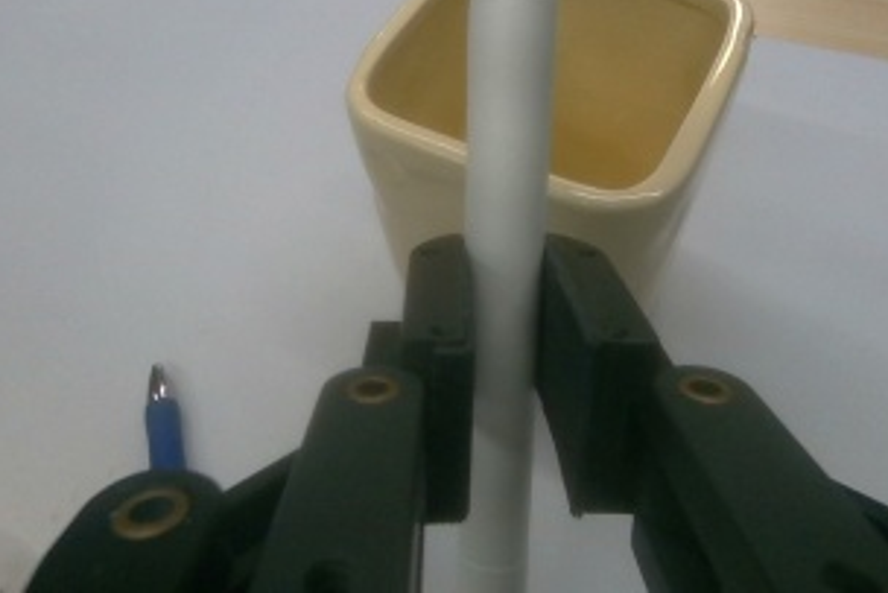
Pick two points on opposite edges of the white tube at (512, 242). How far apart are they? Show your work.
Physical size ≈ 1.1 cm
Endpoints: (467, 241), (540, 243)
Size in the image = √((540 - 467)² + (243 - 241)²) = 73 px
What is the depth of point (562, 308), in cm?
8.3
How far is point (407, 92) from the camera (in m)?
0.17
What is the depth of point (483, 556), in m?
0.10
